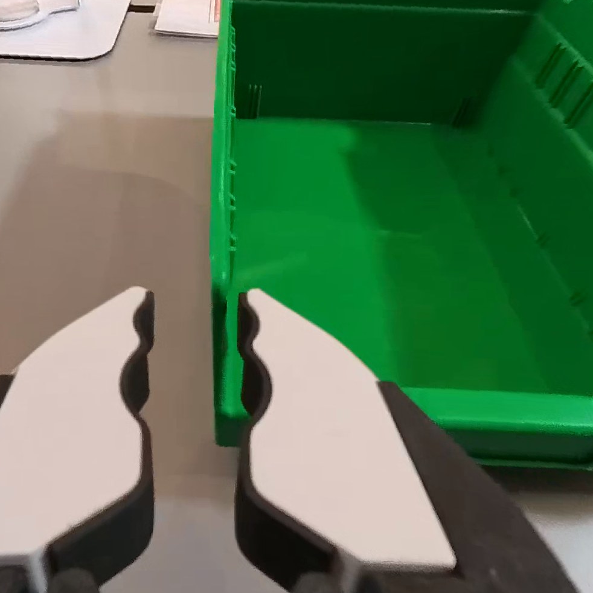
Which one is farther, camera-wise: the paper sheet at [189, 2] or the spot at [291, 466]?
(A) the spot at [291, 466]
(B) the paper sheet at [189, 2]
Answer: (B)
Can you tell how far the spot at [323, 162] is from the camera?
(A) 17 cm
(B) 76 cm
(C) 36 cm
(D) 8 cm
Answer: (C)
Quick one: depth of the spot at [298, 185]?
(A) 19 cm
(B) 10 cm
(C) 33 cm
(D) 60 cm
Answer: (C)
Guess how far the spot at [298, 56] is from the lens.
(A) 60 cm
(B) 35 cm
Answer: (B)
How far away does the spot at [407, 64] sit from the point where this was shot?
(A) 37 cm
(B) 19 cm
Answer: (A)
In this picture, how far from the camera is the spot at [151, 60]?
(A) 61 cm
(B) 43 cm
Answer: (B)
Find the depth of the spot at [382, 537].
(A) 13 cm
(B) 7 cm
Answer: (B)
